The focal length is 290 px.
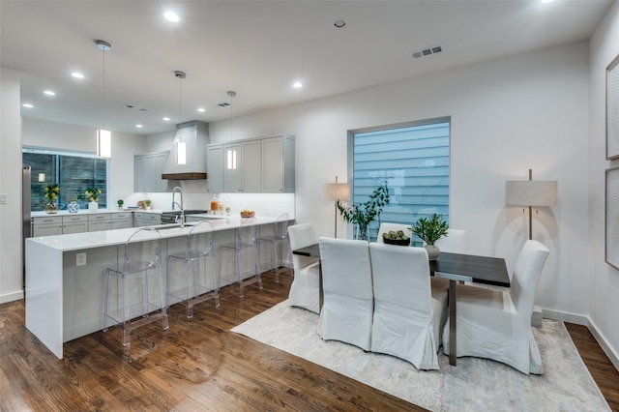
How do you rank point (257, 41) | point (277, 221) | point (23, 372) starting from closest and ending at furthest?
point (23, 372), point (257, 41), point (277, 221)

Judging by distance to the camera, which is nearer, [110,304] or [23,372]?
[23,372]

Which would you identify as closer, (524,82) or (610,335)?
(610,335)

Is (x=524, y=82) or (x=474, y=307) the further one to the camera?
(x=524, y=82)

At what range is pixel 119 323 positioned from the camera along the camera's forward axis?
123 inches

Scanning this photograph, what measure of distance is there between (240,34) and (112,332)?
3268 millimetres

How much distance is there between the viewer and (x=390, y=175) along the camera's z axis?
4.57 meters

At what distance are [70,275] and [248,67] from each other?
2.97 m

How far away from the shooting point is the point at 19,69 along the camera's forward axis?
3.75m

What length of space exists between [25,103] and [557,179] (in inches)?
317

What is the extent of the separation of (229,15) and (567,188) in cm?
386

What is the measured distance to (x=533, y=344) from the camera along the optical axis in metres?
2.26

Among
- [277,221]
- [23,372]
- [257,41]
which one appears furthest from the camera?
[277,221]

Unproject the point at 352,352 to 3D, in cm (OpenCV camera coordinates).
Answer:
(38, 128, 257)

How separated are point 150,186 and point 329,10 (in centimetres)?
643

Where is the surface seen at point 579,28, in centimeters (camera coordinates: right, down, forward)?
(264, -173, 287)

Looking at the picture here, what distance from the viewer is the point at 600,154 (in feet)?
9.20

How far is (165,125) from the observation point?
682cm

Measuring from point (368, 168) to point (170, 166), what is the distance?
4462 mm

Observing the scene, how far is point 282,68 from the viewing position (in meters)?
3.73

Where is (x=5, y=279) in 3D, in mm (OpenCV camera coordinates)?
(-3889, 934, 3752)

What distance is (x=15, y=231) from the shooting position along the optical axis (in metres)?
3.83

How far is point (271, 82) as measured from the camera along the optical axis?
421cm
